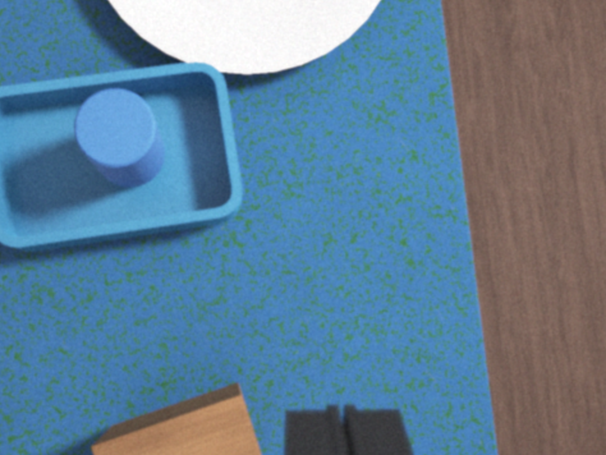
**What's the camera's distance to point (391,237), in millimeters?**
Around 433 mm.

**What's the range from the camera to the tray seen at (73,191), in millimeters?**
Around 410 mm.

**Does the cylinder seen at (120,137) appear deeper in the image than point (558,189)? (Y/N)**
N.

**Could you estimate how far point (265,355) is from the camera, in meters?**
Around 0.414 m.

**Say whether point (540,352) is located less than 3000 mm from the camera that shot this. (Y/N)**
Y.

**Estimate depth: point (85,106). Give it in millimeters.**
Around 356 mm.

